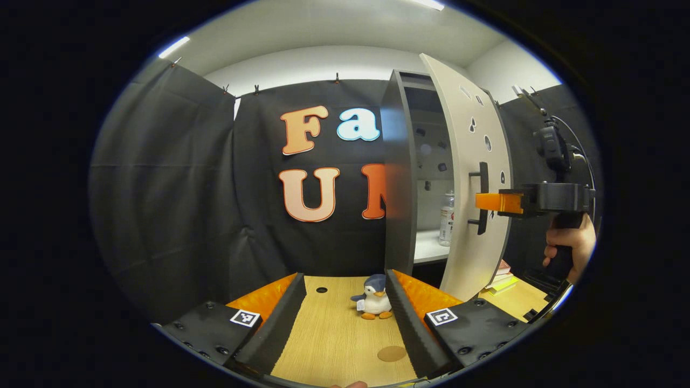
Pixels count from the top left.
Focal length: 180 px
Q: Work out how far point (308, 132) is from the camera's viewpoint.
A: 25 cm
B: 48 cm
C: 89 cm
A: C
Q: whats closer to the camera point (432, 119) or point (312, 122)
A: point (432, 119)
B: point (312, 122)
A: A
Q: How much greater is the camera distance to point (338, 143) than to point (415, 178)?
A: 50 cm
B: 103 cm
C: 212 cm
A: A
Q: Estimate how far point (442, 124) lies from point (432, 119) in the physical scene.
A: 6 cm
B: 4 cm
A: A
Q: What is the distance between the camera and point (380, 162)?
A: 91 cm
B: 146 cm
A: A
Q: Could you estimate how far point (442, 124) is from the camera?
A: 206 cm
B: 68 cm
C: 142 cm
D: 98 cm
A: B
